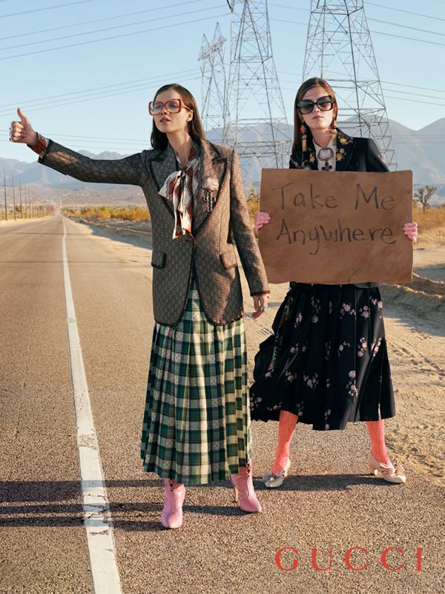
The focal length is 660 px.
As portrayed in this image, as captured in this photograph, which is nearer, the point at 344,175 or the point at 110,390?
the point at 344,175

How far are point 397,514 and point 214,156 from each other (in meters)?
1.95

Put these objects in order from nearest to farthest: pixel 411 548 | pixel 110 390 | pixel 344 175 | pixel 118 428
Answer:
pixel 411 548 → pixel 344 175 → pixel 118 428 → pixel 110 390

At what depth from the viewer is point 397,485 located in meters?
3.58

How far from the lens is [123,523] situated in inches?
122

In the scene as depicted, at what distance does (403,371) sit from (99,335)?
3685 millimetres

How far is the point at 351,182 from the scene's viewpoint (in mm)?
3473

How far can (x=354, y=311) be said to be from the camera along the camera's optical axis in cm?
344

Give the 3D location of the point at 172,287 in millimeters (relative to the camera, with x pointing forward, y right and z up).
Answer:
(3094, -236, 44)

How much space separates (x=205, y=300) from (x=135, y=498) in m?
1.14

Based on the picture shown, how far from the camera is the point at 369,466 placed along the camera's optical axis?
3.78 meters

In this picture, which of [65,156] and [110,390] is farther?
[110,390]

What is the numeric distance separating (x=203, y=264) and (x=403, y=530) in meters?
1.54

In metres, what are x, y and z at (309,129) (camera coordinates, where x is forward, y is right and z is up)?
(3.50, 0.46, 0.89)

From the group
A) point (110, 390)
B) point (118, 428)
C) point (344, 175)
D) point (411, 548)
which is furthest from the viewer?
point (110, 390)

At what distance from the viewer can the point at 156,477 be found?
370 centimetres

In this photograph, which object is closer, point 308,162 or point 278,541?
point 278,541

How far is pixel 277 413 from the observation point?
11.8 ft

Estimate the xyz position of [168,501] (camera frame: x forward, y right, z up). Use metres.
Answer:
(3.12, -0.26, -0.97)

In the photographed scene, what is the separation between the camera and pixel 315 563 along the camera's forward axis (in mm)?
2762

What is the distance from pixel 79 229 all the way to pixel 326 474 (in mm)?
45913

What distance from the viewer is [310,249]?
3.51 m

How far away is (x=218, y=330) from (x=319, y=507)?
1.05 meters
